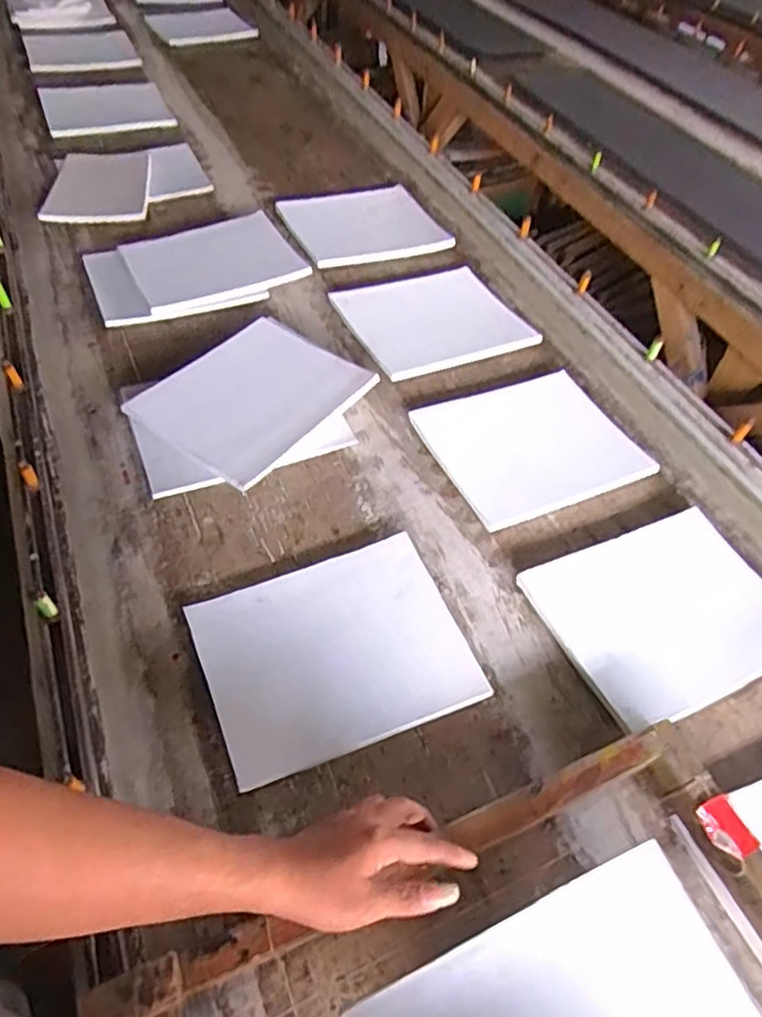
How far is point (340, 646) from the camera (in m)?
0.693
